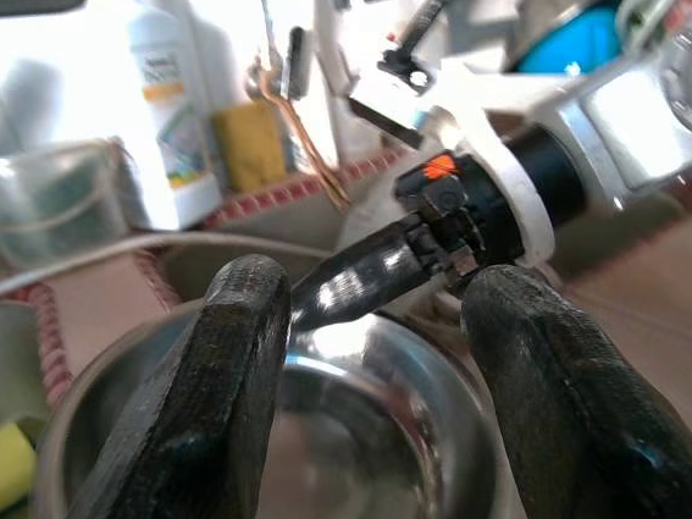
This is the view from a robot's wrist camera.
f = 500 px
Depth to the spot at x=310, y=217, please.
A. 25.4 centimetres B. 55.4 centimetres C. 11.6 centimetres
B
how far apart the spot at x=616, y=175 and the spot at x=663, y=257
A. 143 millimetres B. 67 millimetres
A
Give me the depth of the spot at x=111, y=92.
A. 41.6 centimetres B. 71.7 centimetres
A
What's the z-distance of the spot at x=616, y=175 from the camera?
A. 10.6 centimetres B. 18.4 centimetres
B
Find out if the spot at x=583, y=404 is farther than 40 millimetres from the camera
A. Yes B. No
A
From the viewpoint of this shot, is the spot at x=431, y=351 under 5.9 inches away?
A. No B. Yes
A
